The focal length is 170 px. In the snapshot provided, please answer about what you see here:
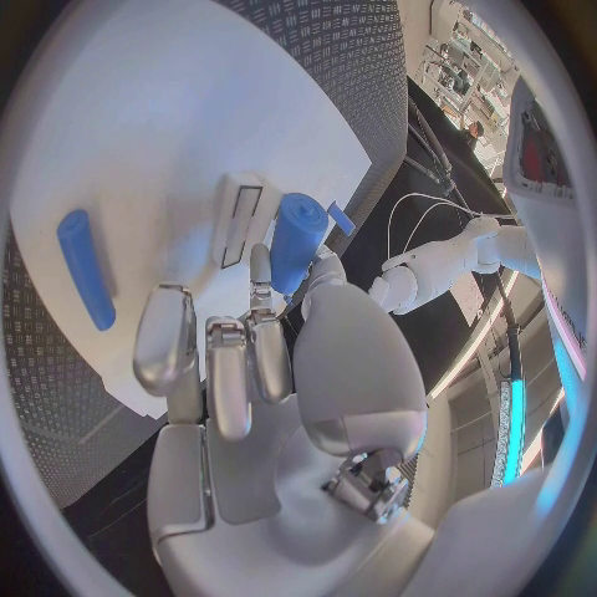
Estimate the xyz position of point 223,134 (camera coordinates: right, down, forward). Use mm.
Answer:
(-35, -66, 65)

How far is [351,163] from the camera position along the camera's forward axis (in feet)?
0.635

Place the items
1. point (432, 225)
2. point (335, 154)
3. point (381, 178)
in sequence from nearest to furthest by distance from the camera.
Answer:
point (335, 154), point (381, 178), point (432, 225)

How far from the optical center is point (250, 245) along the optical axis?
0.127 meters

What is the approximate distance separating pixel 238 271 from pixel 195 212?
79 mm

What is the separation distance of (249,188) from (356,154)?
18.3 cm

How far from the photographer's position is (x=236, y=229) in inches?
4.12

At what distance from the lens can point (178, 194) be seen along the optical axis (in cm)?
6.8

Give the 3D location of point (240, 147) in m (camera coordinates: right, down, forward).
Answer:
(-0.029, -0.068, 0.078)

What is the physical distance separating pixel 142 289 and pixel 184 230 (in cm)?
4.0

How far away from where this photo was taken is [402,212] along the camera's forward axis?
25.25 inches

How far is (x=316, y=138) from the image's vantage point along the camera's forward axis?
11.7 centimetres

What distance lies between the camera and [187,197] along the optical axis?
72 millimetres

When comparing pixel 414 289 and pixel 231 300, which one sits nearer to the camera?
pixel 231 300

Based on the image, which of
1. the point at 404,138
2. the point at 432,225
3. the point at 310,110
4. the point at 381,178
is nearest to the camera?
the point at 310,110

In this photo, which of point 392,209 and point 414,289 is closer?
point 414,289

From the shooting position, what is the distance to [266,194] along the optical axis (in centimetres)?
10.2

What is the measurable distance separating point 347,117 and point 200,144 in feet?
0.469

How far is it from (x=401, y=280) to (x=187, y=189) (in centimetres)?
36.8

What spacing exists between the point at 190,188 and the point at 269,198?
0.051 m

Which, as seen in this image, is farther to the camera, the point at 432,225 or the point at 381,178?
the point at 432,225

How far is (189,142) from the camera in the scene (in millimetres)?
55

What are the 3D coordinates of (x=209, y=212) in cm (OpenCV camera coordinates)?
(-5.1, -4.2, 9.1)
